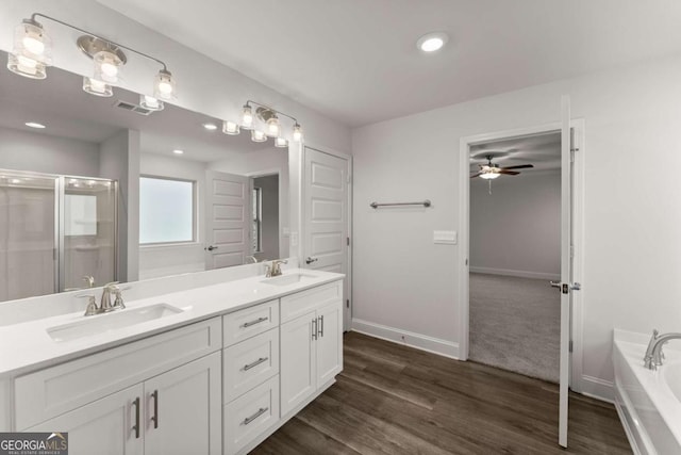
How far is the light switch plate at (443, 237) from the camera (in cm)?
274.6
